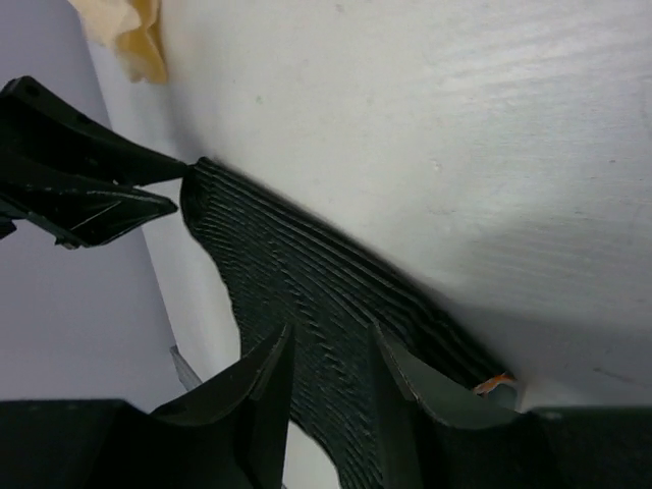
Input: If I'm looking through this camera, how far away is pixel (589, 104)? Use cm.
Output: about 9.8 cm
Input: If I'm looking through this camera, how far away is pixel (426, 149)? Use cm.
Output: about 14.3 cm
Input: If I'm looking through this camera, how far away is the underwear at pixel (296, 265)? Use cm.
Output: about 23.5 cm
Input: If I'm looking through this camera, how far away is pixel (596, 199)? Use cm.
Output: about 10.3 cm
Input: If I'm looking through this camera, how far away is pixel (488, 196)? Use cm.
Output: about 12.8 cm
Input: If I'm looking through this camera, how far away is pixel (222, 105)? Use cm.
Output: about 27.7 cm
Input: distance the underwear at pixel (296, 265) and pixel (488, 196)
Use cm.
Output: about 13.1 cm
